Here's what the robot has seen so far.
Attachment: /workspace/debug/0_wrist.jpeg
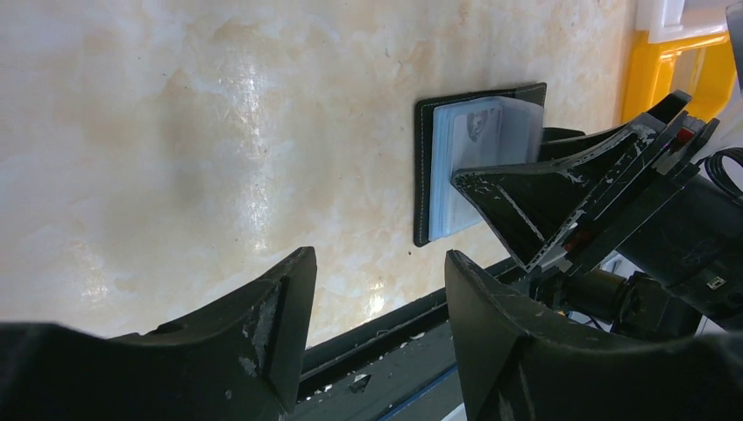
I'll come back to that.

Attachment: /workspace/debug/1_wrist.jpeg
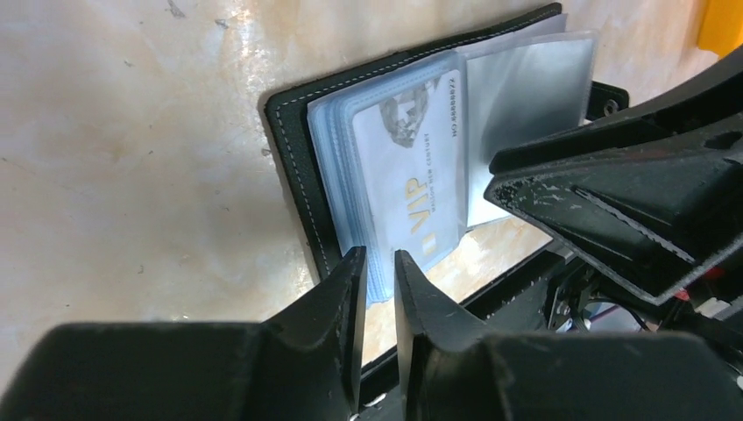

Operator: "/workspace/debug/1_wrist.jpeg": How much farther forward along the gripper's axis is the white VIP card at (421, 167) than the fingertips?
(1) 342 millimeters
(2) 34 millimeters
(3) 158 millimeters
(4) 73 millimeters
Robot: (2) 34 millimeters
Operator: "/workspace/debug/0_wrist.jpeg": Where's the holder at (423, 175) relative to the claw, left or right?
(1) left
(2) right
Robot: (2) right
